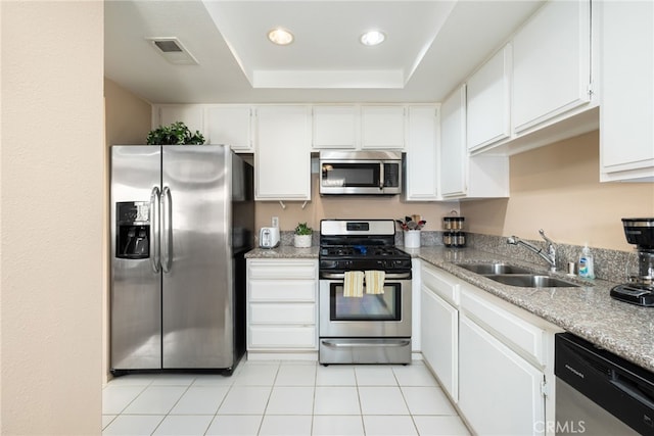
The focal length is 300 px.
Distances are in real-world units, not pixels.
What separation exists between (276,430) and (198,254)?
129 centimetres

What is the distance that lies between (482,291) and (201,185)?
1989mm

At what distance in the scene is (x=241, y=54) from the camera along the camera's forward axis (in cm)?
218

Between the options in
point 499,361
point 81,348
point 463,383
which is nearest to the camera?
point 81,348

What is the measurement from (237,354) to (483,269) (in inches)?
80.4

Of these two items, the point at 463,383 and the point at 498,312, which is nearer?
the point at 498,312

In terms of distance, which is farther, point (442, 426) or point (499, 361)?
point (442, 426)

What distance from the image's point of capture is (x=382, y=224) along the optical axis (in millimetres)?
3012

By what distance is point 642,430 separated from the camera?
720 mm

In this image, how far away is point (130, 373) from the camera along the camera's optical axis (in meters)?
2.31

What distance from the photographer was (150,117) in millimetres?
2801

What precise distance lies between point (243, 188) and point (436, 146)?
1.88 metres

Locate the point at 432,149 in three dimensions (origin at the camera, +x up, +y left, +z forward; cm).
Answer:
(67, -103, 288)

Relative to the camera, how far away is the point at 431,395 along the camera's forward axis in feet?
6.73

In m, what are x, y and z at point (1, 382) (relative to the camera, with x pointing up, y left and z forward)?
(-0.40, 0.80, 0.72)

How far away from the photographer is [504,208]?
94.0 inches

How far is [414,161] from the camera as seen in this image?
2.88 m

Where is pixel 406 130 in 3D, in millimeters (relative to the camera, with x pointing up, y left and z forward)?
(855, -770, 2871)

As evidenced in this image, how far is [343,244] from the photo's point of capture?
9.80ft

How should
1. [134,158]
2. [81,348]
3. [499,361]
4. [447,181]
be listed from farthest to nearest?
[447,181]
[134,158]
[499,361]
[81,348]

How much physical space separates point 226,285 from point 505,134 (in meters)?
2.18

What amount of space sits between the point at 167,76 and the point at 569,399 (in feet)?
9.65

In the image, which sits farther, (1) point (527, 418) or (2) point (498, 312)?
(2) point (498, 312)
